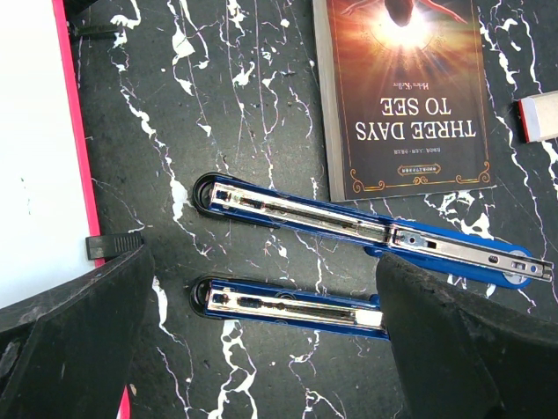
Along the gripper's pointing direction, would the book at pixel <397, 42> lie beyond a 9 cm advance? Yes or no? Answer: Yes.
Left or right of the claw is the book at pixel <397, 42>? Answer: right
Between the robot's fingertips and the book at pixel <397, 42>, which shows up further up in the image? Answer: The book at pixel <397, 42>.
